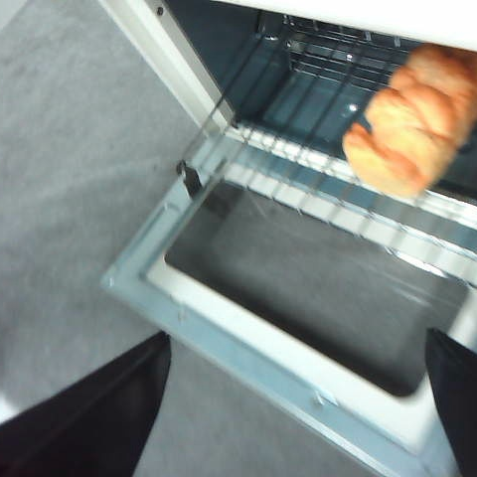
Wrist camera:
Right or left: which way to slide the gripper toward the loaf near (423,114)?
Right.

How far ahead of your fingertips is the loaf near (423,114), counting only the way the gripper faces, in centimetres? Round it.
15cm.

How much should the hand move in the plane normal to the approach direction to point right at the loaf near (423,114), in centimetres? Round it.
7cm right and 5cm up.

